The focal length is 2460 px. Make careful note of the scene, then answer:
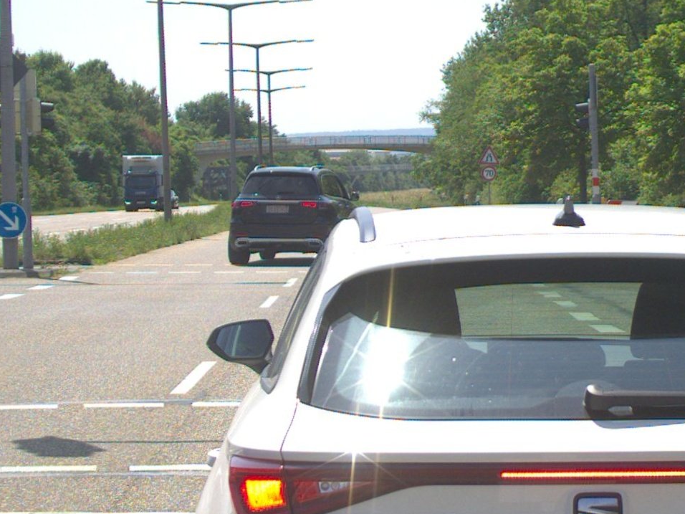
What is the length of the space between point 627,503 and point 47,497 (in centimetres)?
731

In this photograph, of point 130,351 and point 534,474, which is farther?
point 130,351

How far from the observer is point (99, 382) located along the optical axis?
18.7 m

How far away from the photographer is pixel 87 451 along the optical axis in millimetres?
13862

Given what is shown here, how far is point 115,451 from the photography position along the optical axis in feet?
45.4

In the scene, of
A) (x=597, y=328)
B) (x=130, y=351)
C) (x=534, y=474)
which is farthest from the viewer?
(x=130, y=351)

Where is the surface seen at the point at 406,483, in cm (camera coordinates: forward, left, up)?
(479, -12, -44)

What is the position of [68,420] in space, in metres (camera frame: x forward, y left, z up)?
(15.72, 1.74, -1.03)

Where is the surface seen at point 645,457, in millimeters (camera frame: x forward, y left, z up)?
(4796, -595, -389)

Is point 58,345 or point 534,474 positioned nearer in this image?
point 534,474

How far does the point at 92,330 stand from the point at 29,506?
1349 cm

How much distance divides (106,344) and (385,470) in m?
18.1

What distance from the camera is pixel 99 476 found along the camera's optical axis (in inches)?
500

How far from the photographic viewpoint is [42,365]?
20.0 metres

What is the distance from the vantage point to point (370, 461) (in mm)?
4877

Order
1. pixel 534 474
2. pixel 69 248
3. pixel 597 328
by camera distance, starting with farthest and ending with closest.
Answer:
pixel 69 248
pixel 597 328
pixel 534 474

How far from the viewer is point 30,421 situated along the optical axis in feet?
51.0

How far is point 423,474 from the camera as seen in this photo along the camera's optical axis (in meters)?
4.79

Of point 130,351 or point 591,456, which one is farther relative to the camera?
point 130,351

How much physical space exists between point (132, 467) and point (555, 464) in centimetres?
855

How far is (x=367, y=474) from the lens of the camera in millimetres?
4820

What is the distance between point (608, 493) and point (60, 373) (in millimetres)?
14739

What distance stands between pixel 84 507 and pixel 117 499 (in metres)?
0.35
